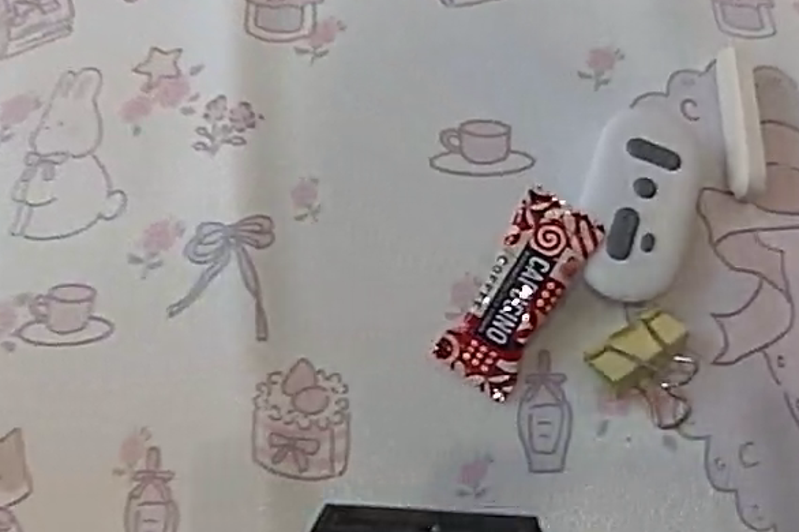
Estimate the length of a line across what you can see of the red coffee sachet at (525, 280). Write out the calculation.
Physical span ≈ 6.5 cm
Edge pixels: (466, 379), (570, 207)
Span in pixels = √((570 - 466)² + (379 - 207)²) = 201 px
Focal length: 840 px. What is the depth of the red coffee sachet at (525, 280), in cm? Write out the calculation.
Distance from the camera = focal length · physical span / span in pixels = 840 · 6.5 / 201 = 27.2 cm
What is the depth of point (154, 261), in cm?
27.5
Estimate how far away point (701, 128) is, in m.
0.291
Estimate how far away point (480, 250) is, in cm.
28.0
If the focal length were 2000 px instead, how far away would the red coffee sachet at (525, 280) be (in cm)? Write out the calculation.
Distance from the camera = focal length · physical span / span in pixels = 2000 · 6.5 / 201 = 64.7 cm
